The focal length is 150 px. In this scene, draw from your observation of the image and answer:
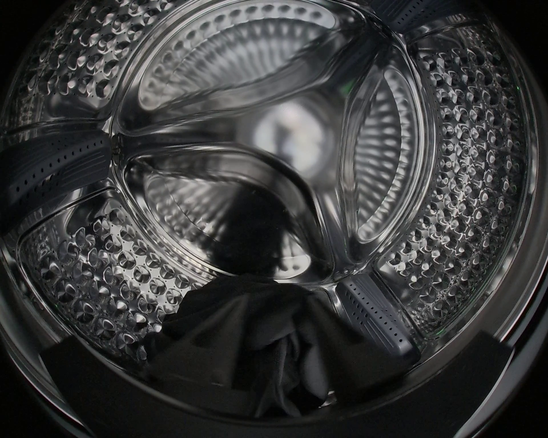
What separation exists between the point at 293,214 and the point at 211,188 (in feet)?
0.376

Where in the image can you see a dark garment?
(251, 336)

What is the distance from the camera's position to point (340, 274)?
25.3 cm

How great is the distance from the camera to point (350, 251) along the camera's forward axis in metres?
0.236

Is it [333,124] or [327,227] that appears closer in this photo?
[333,124]

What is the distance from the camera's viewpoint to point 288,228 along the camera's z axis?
21.3 cm

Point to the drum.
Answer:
(457,171)

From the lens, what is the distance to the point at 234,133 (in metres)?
0.147

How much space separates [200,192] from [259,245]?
0.117 metres

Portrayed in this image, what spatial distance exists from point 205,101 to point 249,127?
5.8cm

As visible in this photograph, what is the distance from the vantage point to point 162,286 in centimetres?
17.1

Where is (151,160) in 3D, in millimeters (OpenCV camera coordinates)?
(-164, -78, 156)

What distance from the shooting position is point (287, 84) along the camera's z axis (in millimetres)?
119

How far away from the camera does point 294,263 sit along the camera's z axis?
25.3cm

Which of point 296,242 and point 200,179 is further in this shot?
point 296,242

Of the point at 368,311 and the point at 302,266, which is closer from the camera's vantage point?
the point at 368,311

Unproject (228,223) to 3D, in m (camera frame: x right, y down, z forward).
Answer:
(-0.066, 0.007, 0.213)

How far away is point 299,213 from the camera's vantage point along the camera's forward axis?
0.196 meters

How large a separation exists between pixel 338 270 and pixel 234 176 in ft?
0.772
